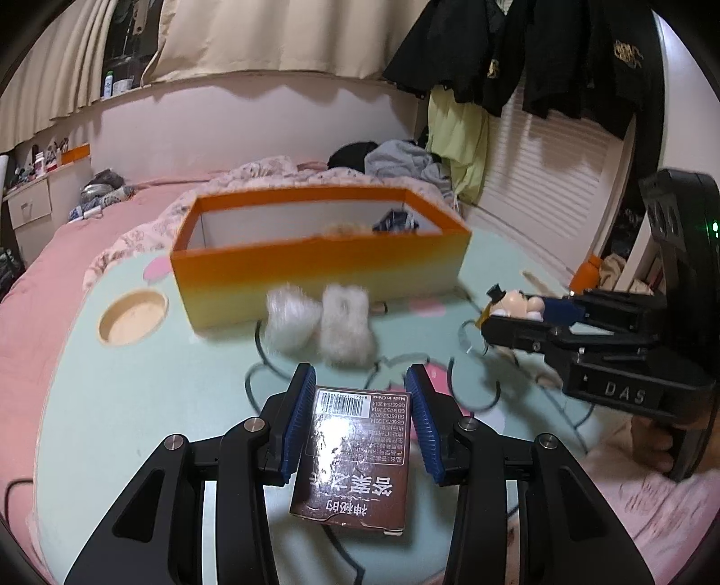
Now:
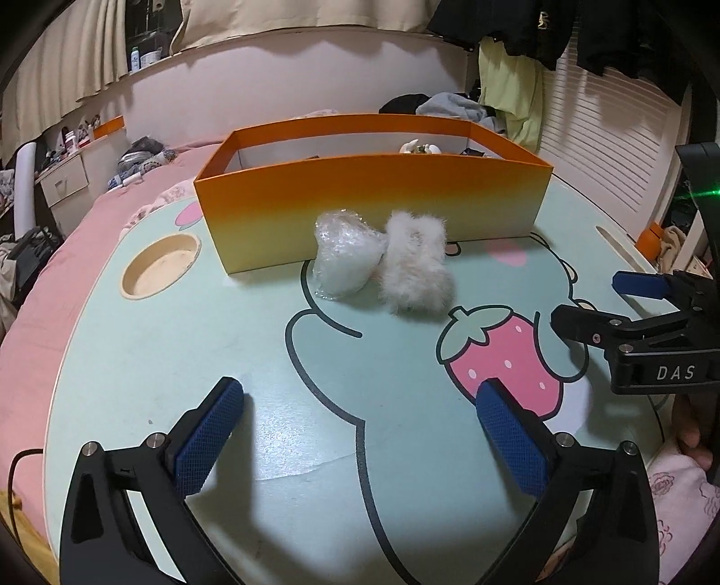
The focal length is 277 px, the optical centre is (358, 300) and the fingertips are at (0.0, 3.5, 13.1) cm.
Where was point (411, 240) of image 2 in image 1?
[340, 308]
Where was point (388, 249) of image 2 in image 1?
[323, 316]
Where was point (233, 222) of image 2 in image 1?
[200, 291]
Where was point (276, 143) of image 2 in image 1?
[234, 211]
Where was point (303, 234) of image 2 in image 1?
[257, 301]
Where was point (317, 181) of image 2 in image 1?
[266, 261]
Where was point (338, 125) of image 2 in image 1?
[287, 195]
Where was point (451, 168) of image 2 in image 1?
[376, 246]
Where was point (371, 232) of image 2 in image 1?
[310, 301]
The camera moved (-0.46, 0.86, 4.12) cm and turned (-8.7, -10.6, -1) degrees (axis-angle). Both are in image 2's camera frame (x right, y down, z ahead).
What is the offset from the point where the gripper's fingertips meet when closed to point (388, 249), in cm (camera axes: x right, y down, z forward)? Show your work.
In image 1: (323, 316)
Lens distortion: small
Without the rotation = (323, 316) rotated by (8.7, 10.6, 1) degrees = (375, 274)
Disparity in y = 274 - 249 = 25 px
Pixels from centre = 274 - 300 = -26 px
Depth = (focal length * move down - pixels from centre * move ahead) / disparity = (277 * 0.86 - (-26) * 4.12) / 25 = (238.22 - (-107.12)) / 25 = 345.34 / 25 = 13.8 cm
Right of the camera = (x - centre x) * depth / focal length = (388 - 358) * 13.8 / 277 = 1.5 cm
Down from the camera = (y - centre y) * depth / focal length = (249 - 300) * 13.8 / 277 = -2.5 cm
From the fingertips = (right, down, depth) - fingertips = (1.5, -2.5, 13.8) - (0.0, 3.5, 13.1) = (1.5, -6.0, 0.7) cm
If I closed now, would that point be between the fingertips? no
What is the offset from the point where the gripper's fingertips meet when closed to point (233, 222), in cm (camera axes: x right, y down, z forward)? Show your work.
In image 1: (200, 291)
Lens distortion: too large to triangulate
Depth by eye ~ 14.0 cm
Right of the camera ~ -7.0 cm
Down from the camera ~ -4.4 cm
From the fingertips = (right, down, depth) - fingertips = (-7.0, -4.4, 14.0) - (0.0, 3.5, 13.1) = (-7.0, -7.9, 0.9) cm
If I closed now, would that point be between the fingertips? no
